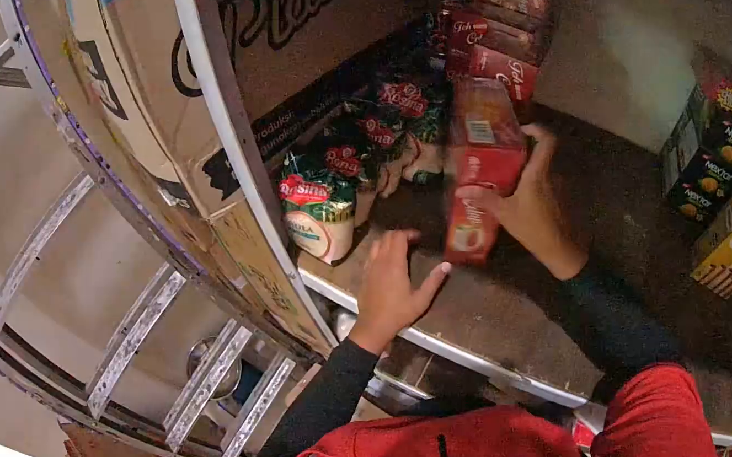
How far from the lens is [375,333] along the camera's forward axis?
1.230 feet

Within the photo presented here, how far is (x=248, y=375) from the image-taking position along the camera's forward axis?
4.517ft

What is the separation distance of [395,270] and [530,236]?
0.528 feet

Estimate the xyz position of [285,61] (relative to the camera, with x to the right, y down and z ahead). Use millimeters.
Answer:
(-92, -177, 327)

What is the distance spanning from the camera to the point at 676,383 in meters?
0.192

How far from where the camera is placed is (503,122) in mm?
310

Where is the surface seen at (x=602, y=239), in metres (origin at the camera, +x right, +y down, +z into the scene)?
(0.345, 0.020, 0.410)

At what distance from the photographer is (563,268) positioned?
0.953 ft

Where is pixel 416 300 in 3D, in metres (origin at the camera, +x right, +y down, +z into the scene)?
(0.057, 0.083, 0.381)

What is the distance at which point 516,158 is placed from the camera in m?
0.298

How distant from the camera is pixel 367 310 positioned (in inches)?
15.51

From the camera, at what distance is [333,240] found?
0.421 m

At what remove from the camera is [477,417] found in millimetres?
286
